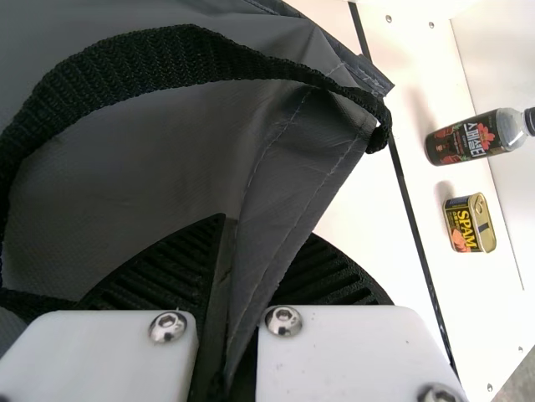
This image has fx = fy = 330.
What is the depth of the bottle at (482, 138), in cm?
49.1
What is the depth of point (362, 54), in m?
0.503
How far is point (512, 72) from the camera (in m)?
0.600
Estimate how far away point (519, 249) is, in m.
0.662
